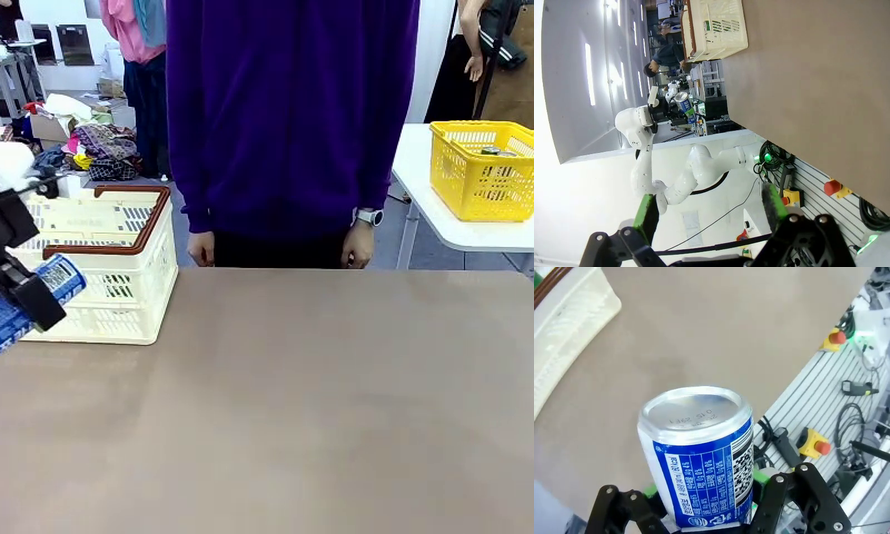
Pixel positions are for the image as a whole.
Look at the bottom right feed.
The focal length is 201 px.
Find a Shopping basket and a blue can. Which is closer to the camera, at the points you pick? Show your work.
Shopping basket: pixel (567, 334), depth ≈ 20.4 cm
Blue can: pixel (701, 456), depth ≈ 8.1 cm
Compare the depths: 8.1 < 20.4
Answer: blue can
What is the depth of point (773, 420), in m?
0.577
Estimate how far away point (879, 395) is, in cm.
69.0
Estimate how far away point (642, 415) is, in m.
0.092
